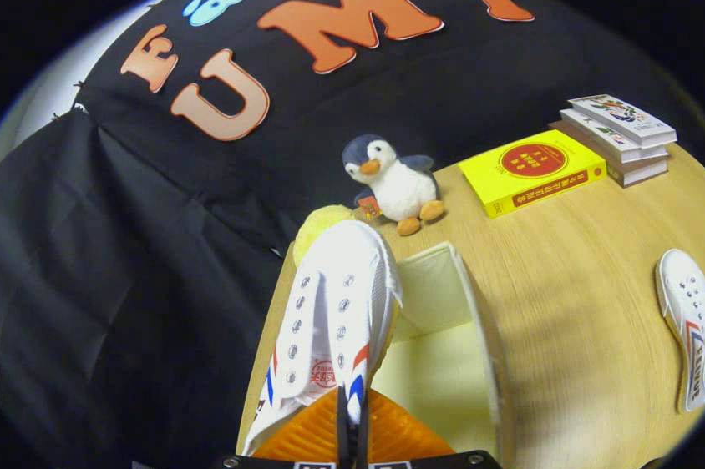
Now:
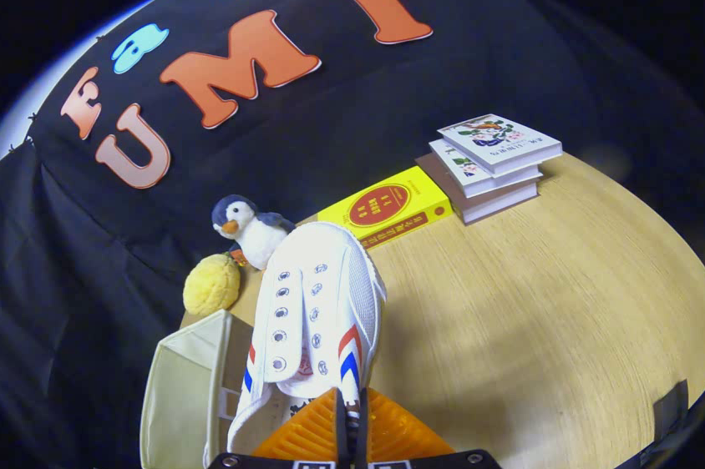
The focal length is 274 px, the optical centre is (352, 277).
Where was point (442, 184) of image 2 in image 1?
[592, 147]
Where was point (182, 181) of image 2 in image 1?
[279, 132]
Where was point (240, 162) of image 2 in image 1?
[355, 110]
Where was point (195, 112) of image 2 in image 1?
[304, 56]
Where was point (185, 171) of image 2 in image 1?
[285, 121]
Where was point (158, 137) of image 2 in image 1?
[255, 82]
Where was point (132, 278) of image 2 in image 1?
[210, 240]
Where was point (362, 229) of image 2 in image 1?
[525, 181]
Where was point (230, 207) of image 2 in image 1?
[371, 145]
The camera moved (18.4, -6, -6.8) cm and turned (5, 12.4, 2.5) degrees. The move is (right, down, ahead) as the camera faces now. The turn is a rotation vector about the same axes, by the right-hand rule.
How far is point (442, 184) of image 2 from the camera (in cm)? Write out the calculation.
Same point in image 1: (592, 147)
Lens distortion: too large to triangulate
Depth by eye ≈ 48.1 cm
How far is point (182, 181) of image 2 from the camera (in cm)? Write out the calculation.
Same point in image 1: (279, 132)
Lens distortion: too large to triangulate
Depth by eye ≈ 71.5 cm
